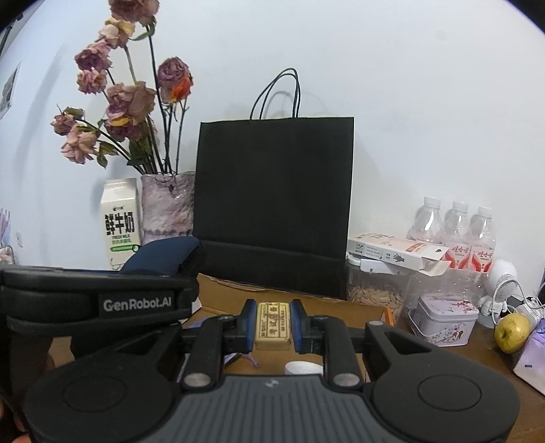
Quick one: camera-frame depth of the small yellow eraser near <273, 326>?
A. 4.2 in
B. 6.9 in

A

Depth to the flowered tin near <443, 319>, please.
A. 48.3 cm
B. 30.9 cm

B

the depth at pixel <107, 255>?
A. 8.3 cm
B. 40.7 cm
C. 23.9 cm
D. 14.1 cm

B

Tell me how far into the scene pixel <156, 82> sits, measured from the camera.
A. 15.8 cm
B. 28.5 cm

B

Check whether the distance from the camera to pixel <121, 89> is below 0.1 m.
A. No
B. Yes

A

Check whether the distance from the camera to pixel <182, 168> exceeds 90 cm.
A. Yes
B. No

B

